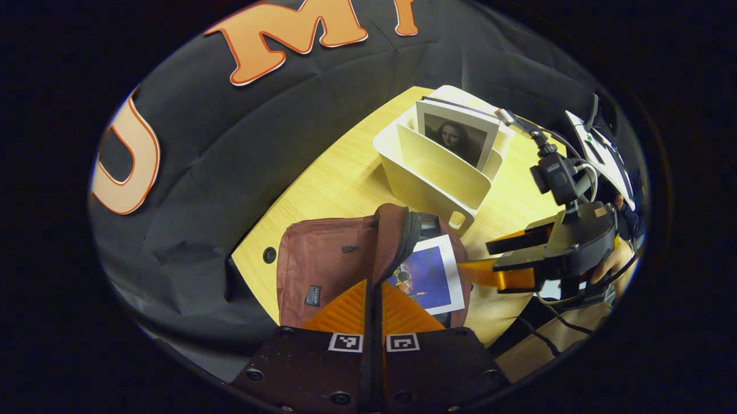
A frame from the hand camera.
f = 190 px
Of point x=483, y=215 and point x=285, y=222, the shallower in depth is point x=483, y=215.
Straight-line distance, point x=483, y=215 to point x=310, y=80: 52.5 centimeters.
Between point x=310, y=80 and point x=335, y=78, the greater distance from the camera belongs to point x=335, y=78.
